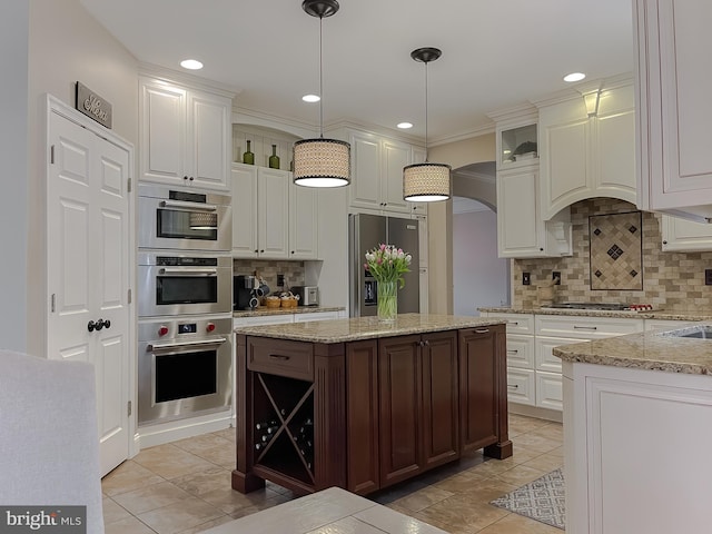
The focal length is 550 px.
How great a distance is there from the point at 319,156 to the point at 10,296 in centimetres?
164

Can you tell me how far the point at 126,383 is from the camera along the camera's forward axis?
3.61 metres

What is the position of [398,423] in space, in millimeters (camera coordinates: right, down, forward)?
(225, 823, 2877)

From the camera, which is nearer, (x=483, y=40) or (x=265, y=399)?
(x=265, y=399)

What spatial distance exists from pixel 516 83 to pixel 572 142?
693 millimetres

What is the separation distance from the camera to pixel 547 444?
3.85 m

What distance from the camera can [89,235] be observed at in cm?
315

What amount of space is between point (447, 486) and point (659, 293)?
2.63 metres

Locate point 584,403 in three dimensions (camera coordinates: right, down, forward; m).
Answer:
(0.82, 0.49, 1.97)

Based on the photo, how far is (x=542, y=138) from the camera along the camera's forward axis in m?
4.79

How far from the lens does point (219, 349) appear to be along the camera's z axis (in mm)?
4297

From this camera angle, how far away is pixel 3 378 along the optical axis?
0.68 m

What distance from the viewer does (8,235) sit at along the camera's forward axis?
8.45 ft

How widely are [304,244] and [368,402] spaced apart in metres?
2.75

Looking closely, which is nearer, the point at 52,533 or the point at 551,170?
the point at 52,533

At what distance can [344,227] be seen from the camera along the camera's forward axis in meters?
5.33

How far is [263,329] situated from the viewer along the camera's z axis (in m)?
2.97

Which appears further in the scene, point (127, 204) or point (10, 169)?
point (127, 204)

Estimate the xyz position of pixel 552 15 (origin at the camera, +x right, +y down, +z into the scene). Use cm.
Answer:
(118, -152, 329)

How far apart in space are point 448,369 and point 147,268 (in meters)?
2.23

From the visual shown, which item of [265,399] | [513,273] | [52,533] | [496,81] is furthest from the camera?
[513,273]

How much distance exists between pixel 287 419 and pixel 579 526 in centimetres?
146

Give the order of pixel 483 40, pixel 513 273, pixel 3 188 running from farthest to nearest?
1. pixel 513 273
2. pixel 483 40
3. pixel 3 188
